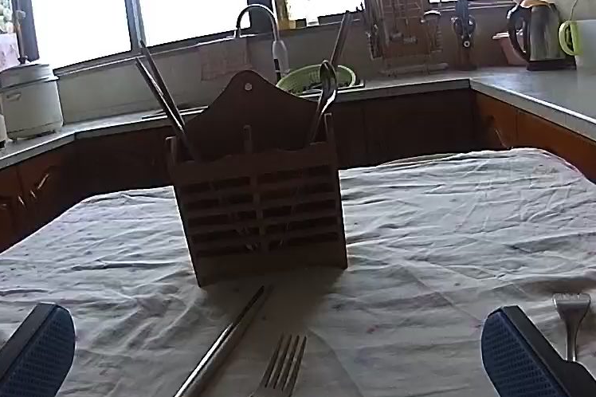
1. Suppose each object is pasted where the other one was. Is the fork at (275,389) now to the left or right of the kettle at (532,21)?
Right.
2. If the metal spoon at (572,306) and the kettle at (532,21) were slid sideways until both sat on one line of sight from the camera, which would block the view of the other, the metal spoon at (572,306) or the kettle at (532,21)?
The metal spoon.
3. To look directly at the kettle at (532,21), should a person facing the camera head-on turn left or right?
Left.
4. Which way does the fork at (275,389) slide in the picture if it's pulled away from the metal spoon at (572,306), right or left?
Left.
